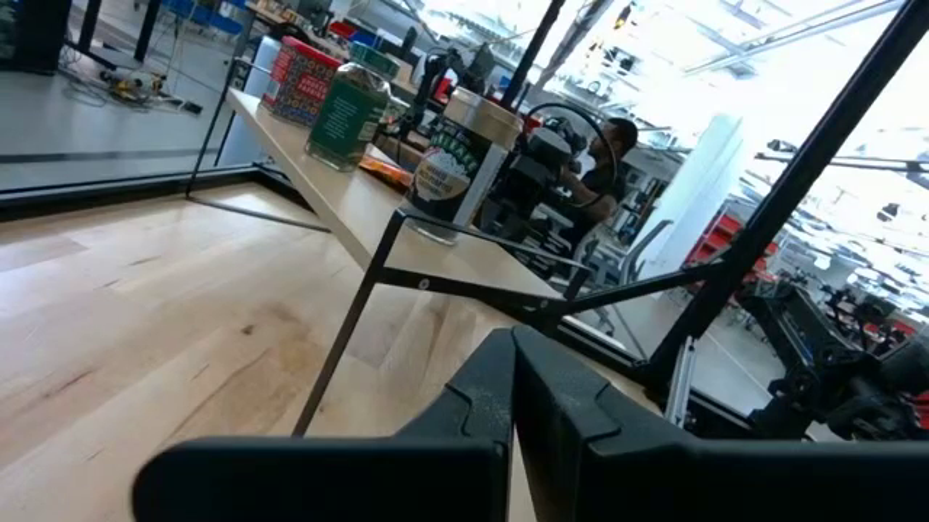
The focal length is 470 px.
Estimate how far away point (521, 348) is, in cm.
9.0
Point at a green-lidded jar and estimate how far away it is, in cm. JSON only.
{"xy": [359, 89], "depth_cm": 40.6}
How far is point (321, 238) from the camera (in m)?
0.665
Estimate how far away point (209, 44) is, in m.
5.044
